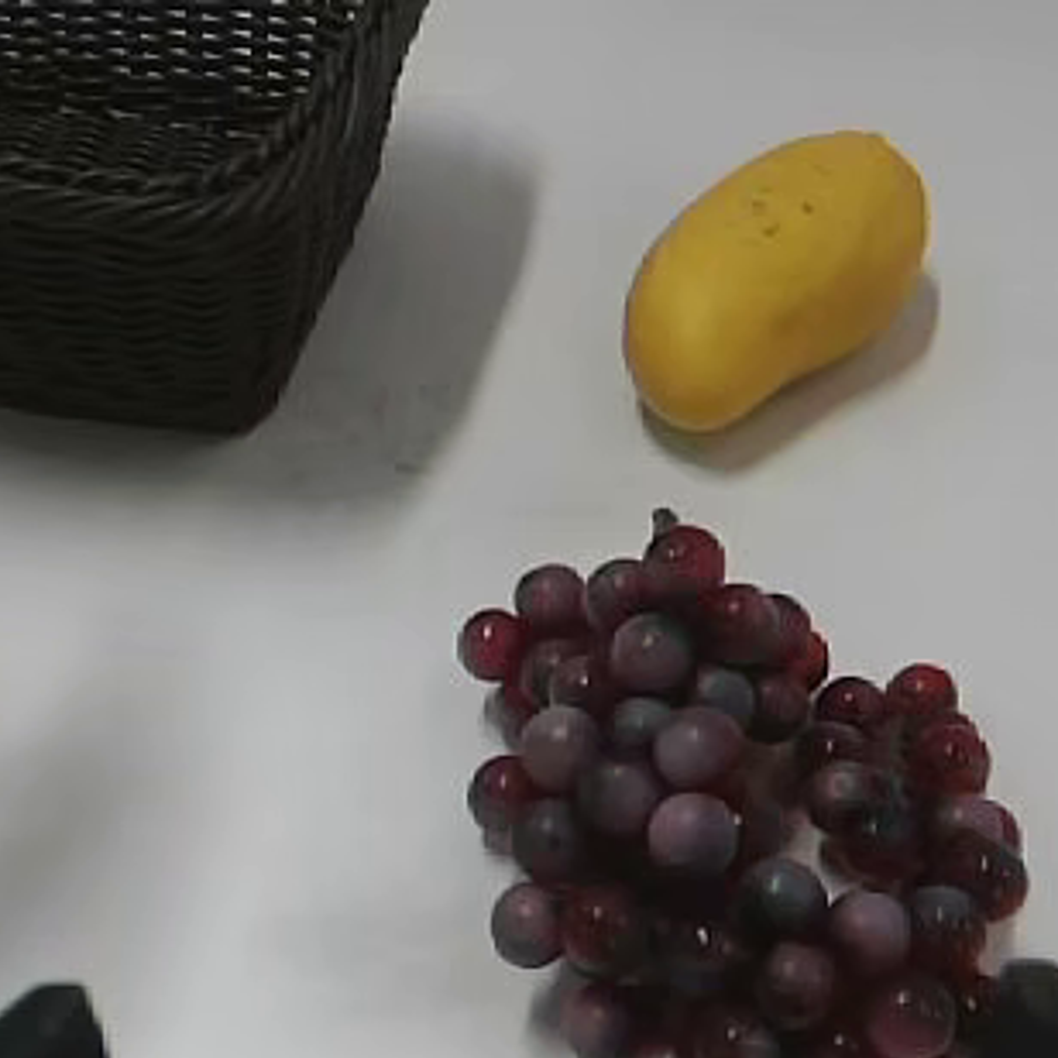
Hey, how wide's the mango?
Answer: 55 mm
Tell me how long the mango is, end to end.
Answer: 91 mm
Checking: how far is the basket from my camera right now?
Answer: 385 mm
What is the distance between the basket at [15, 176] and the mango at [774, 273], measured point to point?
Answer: 180 mm
